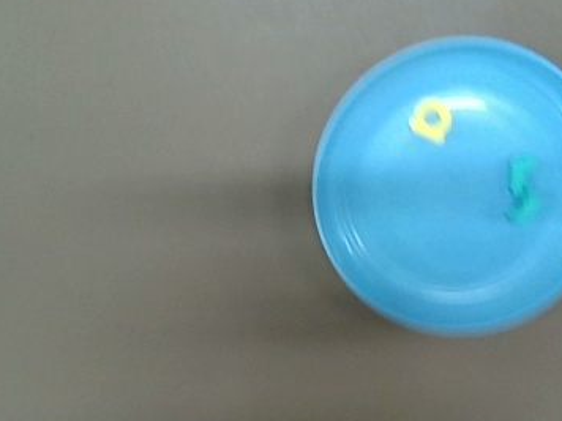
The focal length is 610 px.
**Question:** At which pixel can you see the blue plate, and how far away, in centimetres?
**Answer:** (439, 265), 42cm

